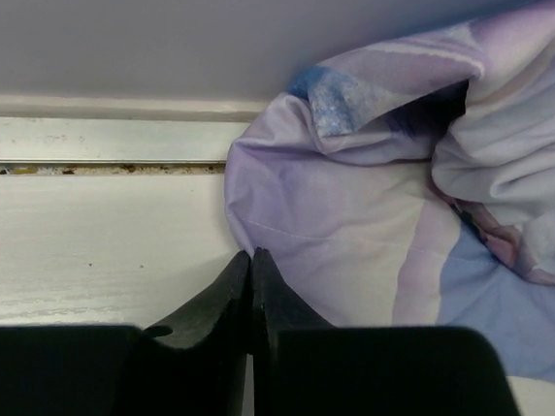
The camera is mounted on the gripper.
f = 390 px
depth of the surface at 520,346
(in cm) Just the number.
16.7

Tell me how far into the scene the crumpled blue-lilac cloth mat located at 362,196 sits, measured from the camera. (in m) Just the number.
0.165

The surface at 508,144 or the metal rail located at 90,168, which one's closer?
surface at 508,144

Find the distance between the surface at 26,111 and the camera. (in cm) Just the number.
14.9

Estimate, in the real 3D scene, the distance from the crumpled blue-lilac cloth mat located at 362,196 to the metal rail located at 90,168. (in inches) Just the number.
4.4

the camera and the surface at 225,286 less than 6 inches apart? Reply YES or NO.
YES

